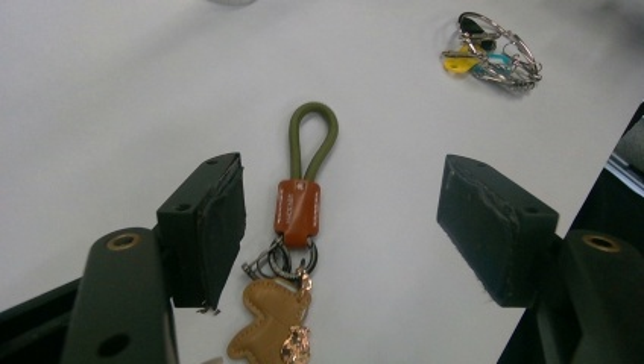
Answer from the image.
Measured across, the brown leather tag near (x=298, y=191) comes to 2.4 centimetres.
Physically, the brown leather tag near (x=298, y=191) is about 4.0 centimetres in length.
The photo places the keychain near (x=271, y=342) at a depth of 16.2 centimetres.
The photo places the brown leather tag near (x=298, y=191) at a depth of 19.3 centimetres.
